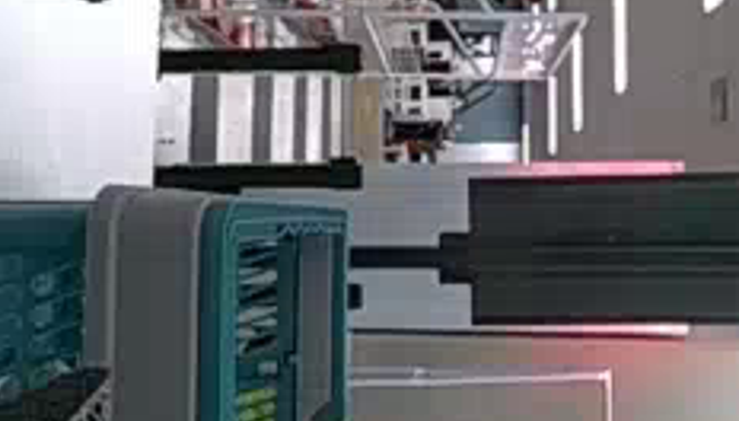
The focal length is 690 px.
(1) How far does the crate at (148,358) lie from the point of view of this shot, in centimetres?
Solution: About 27.8 centimetres.
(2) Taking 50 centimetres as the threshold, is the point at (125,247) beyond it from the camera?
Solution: no
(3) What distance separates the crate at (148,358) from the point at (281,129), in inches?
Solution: About 167.3 inches apart.
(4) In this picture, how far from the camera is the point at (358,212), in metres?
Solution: The point at (358,212) sits about 2.346 metres away.
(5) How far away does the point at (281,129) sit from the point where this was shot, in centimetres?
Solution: 446.2 centimetres, roughly.
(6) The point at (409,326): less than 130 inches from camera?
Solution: yes
